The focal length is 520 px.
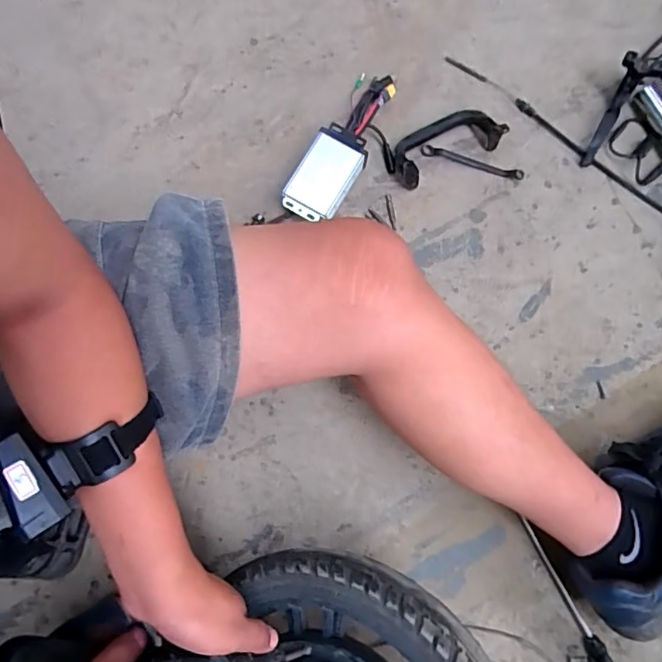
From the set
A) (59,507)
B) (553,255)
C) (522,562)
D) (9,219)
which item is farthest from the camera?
(553,255)

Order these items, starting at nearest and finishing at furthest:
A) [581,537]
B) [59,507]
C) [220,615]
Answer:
[59,507]
[220,615]
[581,537]

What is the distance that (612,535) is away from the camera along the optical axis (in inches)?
20.75

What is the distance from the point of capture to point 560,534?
21.11 inches

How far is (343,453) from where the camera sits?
63.5 cm

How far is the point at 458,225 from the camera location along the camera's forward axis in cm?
68.8

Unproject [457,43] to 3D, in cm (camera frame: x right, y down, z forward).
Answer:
(17.8, -40.3, 73.1)

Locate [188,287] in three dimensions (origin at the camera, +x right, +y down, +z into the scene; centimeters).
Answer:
(-11.1, -3.4, 40.3)

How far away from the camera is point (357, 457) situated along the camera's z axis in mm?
634

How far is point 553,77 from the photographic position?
28.47 inches

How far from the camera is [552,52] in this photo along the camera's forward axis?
28.70 inches

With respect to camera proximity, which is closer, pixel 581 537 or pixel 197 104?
pixel 581 537

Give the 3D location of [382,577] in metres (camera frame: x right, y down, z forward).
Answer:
(0.047, 0.226, 0.479)

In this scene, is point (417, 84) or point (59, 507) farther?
point (417, 84)

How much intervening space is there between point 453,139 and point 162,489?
576 millimetres

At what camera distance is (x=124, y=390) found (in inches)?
14.79

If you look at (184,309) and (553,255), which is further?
(553,255)

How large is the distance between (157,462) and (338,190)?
16.33 inches

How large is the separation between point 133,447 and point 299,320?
0.153 metres

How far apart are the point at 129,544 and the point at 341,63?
0.651m

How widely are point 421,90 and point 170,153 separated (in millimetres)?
352

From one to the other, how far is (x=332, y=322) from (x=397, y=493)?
12.27 inches

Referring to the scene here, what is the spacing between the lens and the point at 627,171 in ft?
2.318
